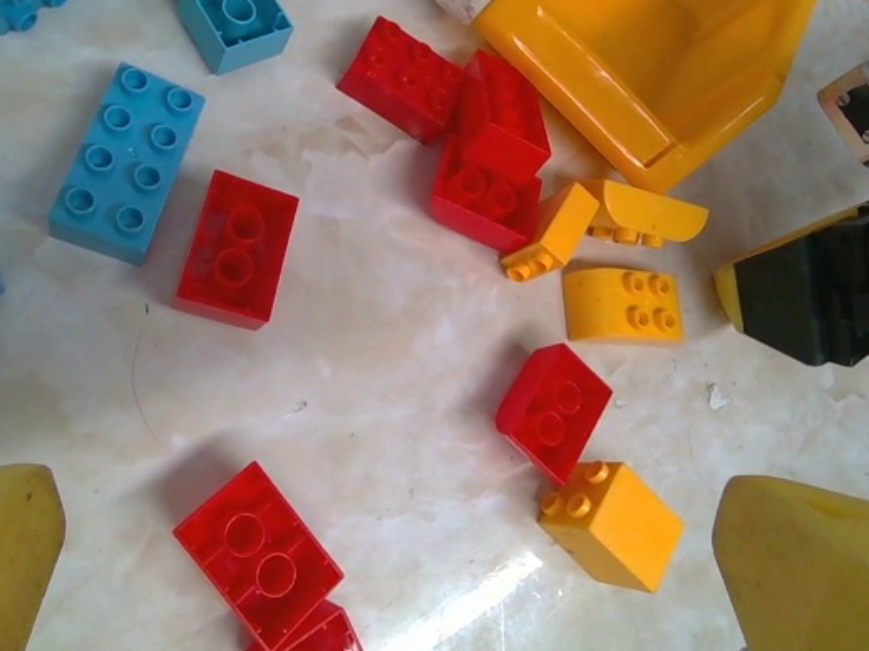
Query: Moving a pointer rightward across the image, is the red lego @ (230, 281) reached after the yellow lego @ (608, 521)?
Result: no
Query: Turn this photo upside down. Is the yellow lego @ (608, 521) then to the right or left of the gripper?
Result: left
Query: Placing a thin print of this photo face down on a lightbox and looking down through the paper, which side would the red lego @ (230, 281) appear on: right or left?
Result: right
Query: If a gradient fades the image to black at its top edge, which of the yellow lego @ (608, 521) or the red lego @ (230, 281) would be dimmed more?
Result: the red lego
